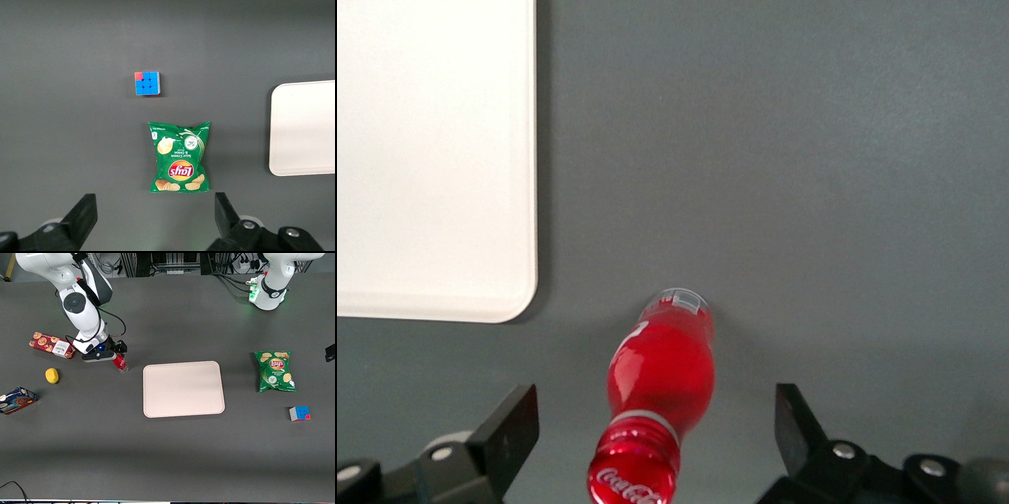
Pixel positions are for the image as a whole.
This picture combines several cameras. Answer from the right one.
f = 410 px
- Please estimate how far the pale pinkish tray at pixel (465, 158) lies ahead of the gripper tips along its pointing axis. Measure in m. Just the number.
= 0.155
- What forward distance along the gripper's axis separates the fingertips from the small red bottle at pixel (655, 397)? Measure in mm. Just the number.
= 10
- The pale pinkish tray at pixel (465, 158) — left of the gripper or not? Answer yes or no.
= yes
